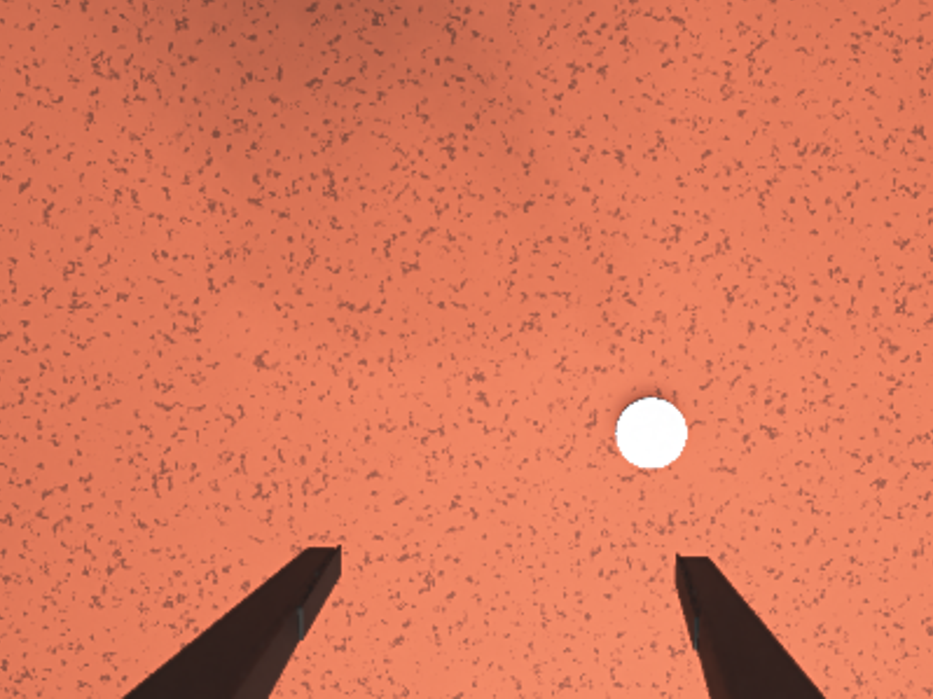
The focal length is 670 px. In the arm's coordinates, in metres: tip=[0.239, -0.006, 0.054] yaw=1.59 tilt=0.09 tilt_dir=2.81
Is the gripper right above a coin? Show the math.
Coin: pixel (651, 433)
Where the gripper would land: (521, 439)
Error right in the picture ≈ 0.042 m
Error up in the picture ≈ 0.003 m
Picture right, in the arm's axes = (cos(yaw), sin(yaw)) = (cos(1.59), sin(1.59)) = (-0.019, 1.000)
Picture up, in the arm's axes = (-sin(yaw), cos(yaw)) = (-1.000, -0.019)
Move = error right × picture right + error up × picture up = 0.042 × (-0.019, 1.000) + 0.003 × (-1.000, -0.019) = (-0.004, 0.042) m
Goal = tip + move = (0.239, -0.006) + (-0.004, 0.042) = (0.235, 0.036) m
Length of the move = √((-0.004)² + 0.042²) = 0.042 m
Lined up (within 0.02 m)? 0.042 ≥ 0.02, so no
